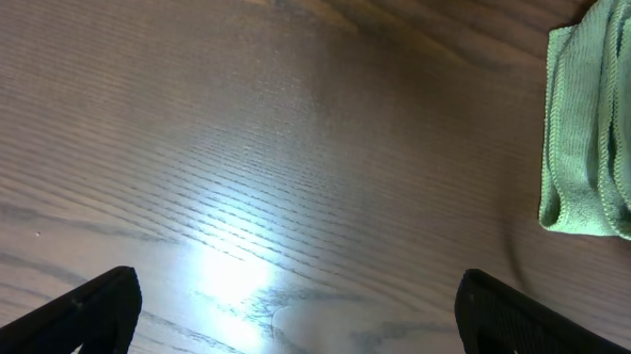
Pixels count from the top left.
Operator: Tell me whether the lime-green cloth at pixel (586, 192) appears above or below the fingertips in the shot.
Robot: above
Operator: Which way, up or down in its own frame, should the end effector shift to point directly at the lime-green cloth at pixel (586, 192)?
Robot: down
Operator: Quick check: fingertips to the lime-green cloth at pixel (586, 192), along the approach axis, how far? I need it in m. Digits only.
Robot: 0.130
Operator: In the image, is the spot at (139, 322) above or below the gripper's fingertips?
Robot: below
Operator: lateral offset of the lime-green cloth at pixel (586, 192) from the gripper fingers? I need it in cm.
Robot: right by 19.9
